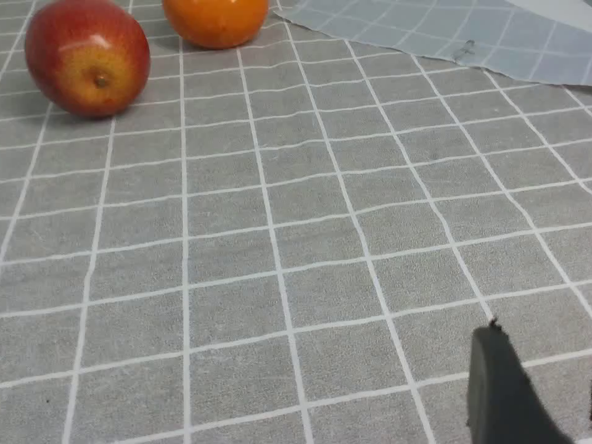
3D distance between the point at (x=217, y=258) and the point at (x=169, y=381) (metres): 0.076
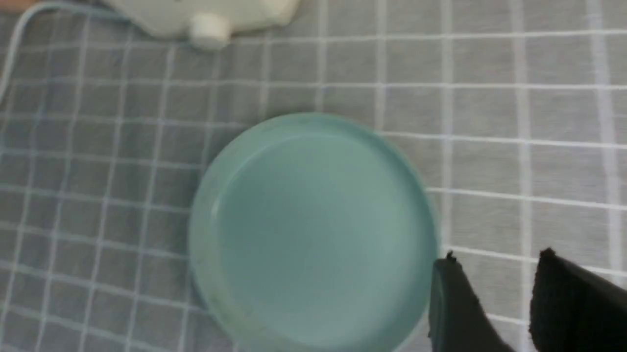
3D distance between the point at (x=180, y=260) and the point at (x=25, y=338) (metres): 0.178
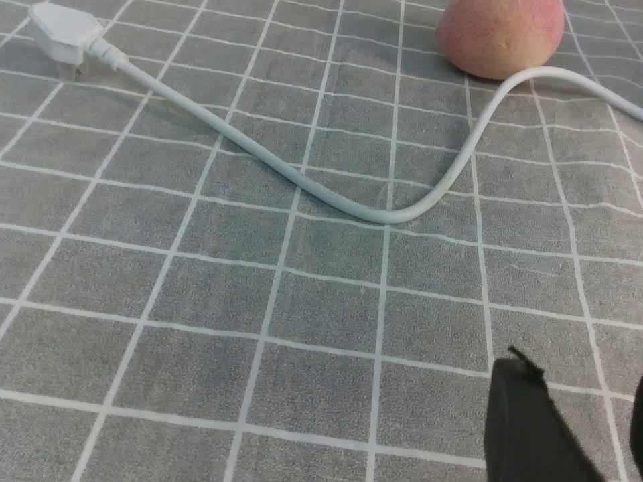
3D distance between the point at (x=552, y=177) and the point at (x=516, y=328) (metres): 0.123
